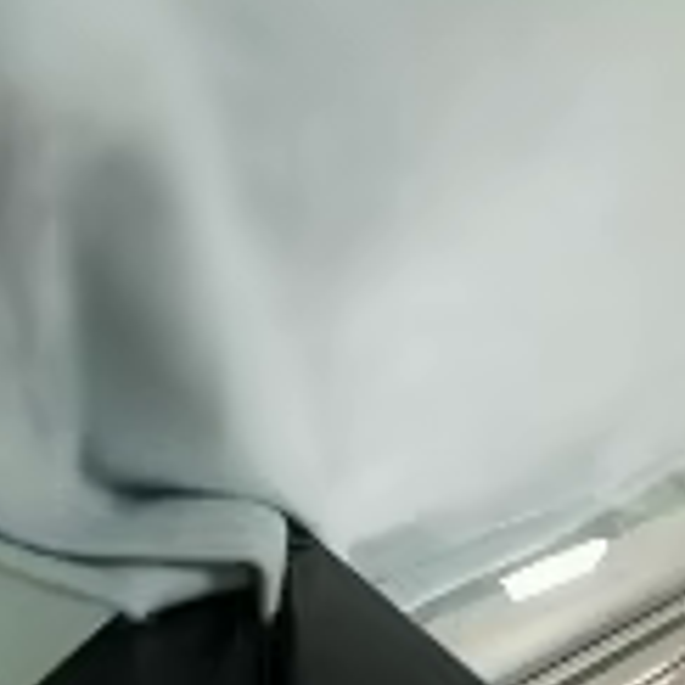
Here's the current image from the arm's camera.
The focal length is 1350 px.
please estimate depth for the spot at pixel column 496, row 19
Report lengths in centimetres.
17.1 cm from the camera.
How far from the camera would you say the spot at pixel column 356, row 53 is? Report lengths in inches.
Approximately 6.2 in.
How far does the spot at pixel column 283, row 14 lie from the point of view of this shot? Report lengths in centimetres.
The spot at pixel column 283, row 14 sits about 14.6 cm away.
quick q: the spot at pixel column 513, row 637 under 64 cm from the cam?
yes
